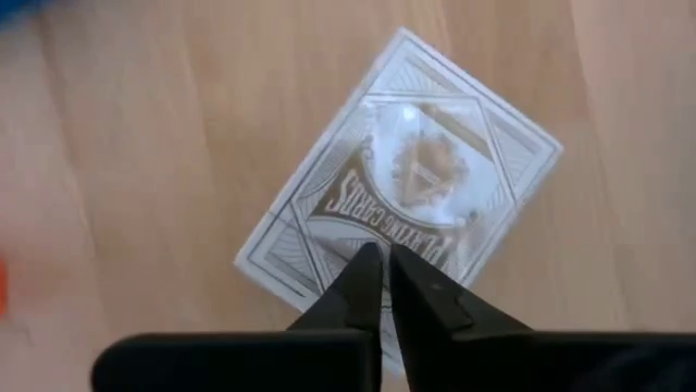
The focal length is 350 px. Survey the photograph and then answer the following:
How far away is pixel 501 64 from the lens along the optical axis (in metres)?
0.130

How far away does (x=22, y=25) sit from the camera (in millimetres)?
117

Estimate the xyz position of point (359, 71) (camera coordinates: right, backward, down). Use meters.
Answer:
(0.003, -0.127, -0.046)

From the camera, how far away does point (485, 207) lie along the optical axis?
0.128 m

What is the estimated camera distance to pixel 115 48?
4.70 inches

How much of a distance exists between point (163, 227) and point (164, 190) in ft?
0.043

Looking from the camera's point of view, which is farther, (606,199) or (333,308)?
(606,199)

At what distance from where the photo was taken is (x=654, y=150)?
136mm

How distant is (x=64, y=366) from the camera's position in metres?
0.124

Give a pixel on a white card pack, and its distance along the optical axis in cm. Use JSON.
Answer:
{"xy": [402, 207], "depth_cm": 12.5}

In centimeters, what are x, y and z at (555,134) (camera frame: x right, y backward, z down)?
(7.8, -13.3, -2.4)

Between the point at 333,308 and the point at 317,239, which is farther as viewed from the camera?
the point at 317,239

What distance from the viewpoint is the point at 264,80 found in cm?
12.4

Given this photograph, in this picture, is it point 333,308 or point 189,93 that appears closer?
point 333,308

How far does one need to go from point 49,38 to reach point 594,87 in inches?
7.69

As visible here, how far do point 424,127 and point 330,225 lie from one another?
0.049 meters

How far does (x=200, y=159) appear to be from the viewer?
0.124 m

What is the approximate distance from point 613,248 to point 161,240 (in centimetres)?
17.1
